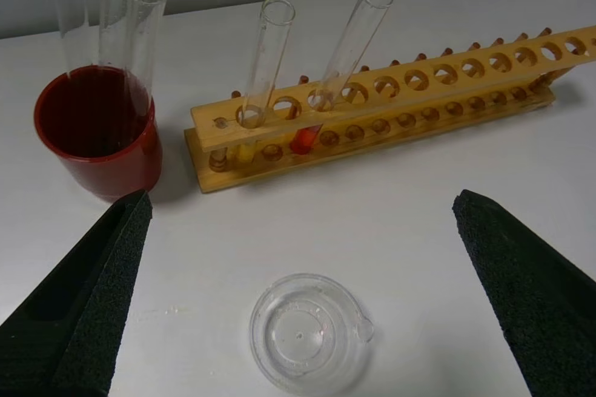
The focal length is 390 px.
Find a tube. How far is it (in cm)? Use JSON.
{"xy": [367, 26], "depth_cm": 23.1}
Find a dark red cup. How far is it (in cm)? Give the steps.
Location: (112, 161)
Endpoints: (57, 77), (154, 185)
Size in the image = √((154 − 57)² + (185 − 77)²) = 145 px
Physical size ≈ 10.9 cm
Distance from the camera = focal length × physical size ÷ size in the image = 390 × 10.9 ÷ 145 = 29.3 cm
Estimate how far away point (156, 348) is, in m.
0.312
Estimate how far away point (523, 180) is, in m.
0.417
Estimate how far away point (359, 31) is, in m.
0.235
